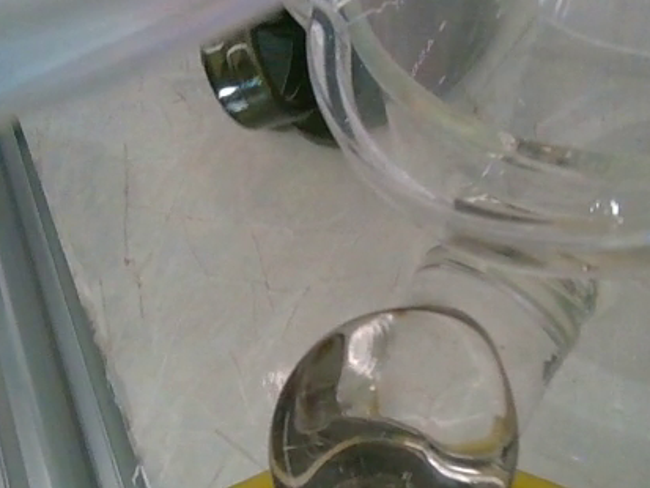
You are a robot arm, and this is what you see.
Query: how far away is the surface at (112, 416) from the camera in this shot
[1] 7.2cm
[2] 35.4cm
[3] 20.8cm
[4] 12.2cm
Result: 3
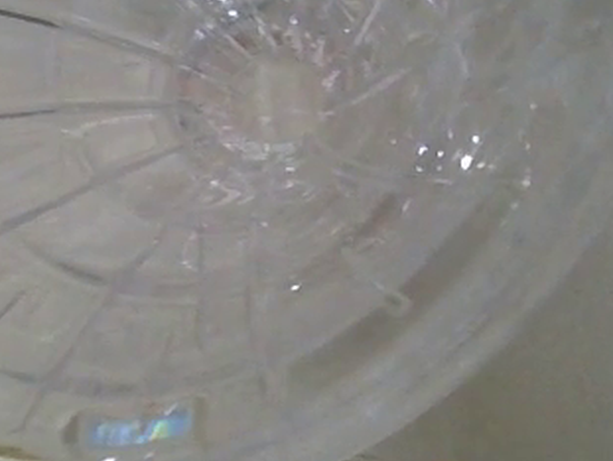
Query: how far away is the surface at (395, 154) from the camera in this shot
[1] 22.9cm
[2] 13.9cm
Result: 2
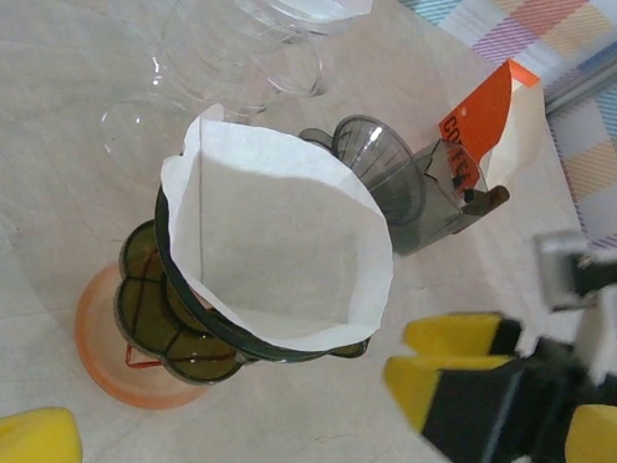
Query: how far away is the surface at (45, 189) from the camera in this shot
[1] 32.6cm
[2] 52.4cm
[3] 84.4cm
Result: 1
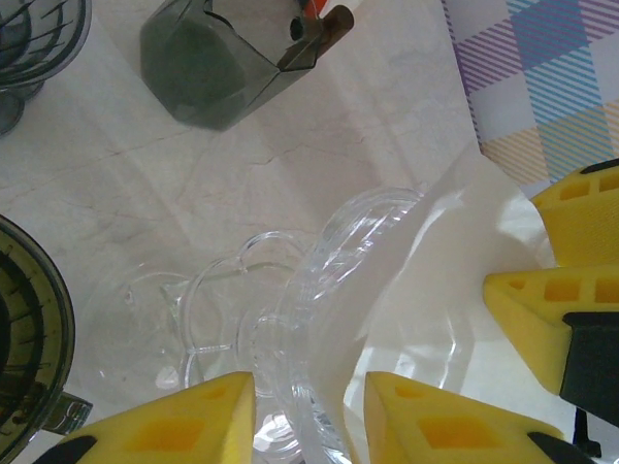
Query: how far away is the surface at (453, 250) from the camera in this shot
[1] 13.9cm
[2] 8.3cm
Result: 1
